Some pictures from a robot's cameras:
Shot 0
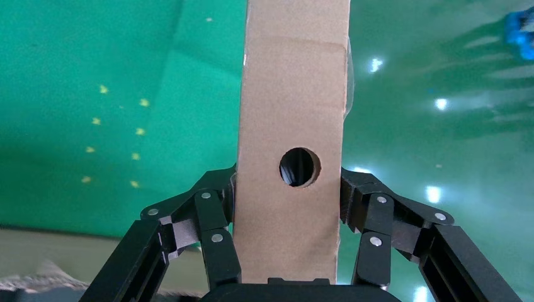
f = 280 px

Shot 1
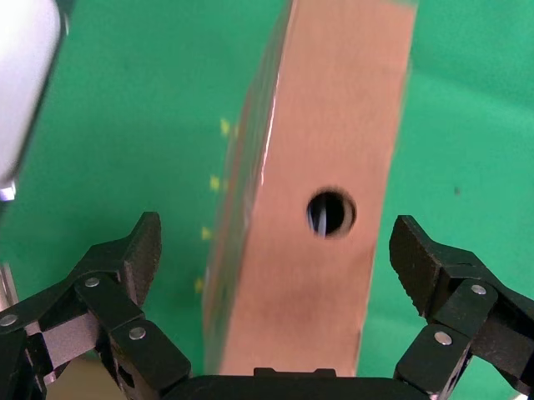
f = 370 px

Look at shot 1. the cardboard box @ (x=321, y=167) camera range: 144 millimetres
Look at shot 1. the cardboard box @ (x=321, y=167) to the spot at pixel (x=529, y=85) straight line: 401 millimetres
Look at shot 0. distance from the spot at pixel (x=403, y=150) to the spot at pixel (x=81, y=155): 750 millimetres
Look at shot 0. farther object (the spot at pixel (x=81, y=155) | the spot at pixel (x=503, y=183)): the spot at pixel (x=503, y=183)
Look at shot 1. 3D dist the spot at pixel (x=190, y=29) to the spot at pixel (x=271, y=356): 353 millimetres
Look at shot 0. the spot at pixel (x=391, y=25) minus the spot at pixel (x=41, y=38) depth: 295 millimetres
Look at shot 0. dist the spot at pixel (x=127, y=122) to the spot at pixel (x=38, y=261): 260 millimetres
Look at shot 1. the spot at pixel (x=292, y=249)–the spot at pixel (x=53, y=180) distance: 321 millimetres
